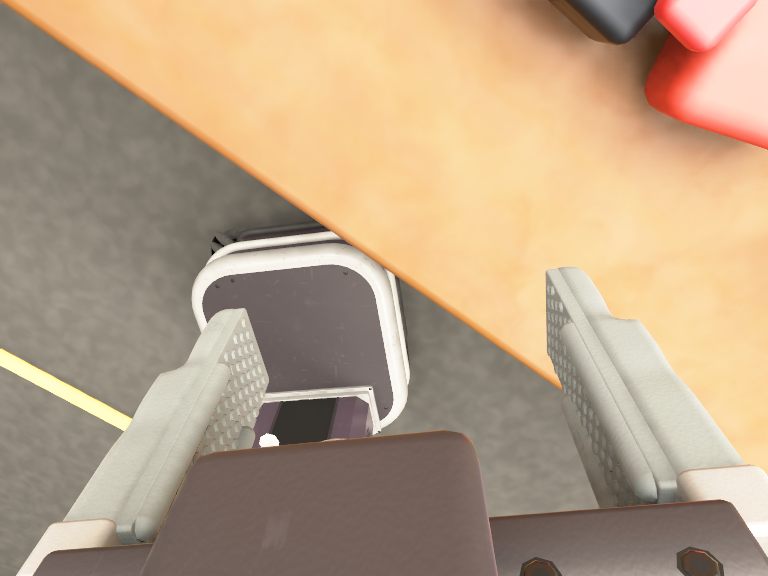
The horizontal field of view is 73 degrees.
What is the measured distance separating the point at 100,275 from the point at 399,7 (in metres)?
1.247

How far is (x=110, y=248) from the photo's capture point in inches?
49.68

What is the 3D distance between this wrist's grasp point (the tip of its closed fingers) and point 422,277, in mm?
207

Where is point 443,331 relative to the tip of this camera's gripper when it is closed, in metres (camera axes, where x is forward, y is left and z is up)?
(1.147, -0.144, -0.096)

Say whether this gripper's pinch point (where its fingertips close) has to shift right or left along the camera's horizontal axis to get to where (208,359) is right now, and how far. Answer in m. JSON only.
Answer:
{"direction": "left", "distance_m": 0.049}

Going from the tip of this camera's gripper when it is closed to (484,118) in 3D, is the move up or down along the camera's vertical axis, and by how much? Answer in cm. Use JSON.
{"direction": "up", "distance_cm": 11.3}

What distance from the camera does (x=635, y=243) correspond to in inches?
13.38

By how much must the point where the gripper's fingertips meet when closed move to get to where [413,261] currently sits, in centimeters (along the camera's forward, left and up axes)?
(20.0, -1.6, 3.0)

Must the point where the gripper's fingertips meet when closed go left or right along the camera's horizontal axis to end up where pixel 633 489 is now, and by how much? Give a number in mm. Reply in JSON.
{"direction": "right", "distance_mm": 36}

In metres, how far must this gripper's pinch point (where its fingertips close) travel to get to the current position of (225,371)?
0.052

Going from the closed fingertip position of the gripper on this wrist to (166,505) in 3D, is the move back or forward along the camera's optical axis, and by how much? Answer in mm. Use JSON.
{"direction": "back", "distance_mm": 61}

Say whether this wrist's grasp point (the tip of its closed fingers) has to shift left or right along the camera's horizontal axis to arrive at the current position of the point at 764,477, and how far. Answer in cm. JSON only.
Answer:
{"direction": "right", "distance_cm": 5.2}

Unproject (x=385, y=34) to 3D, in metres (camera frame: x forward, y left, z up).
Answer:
(0.292, -0.001, 0.142)

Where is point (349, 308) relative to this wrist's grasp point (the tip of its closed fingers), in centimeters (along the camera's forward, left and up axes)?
(84.7, 7.0, -2.7)

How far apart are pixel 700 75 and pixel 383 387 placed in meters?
0.913

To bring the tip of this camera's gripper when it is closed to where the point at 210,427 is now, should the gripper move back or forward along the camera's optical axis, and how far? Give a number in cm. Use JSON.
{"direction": "back", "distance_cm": 3.5}

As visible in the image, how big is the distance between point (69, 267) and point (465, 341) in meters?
1.002

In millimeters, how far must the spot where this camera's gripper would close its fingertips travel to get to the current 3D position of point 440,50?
202

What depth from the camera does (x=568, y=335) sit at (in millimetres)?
119

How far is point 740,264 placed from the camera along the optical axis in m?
0.342
